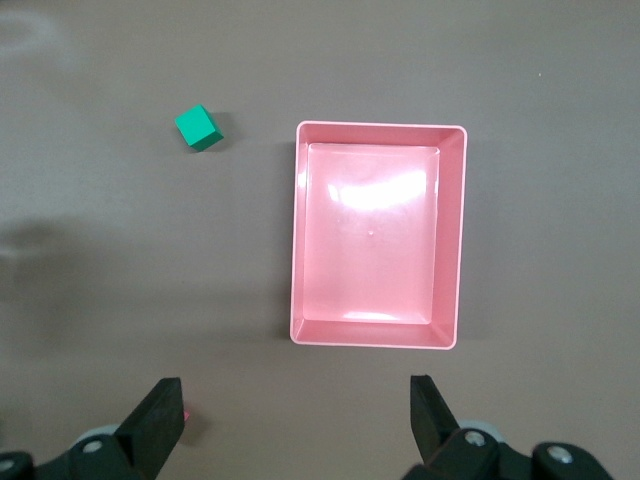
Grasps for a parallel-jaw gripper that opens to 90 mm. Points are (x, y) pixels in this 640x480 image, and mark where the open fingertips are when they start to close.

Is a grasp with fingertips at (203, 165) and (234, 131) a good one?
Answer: No

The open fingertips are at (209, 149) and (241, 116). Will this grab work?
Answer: No

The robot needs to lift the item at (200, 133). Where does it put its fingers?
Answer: [[193, 151], [210, 109]]

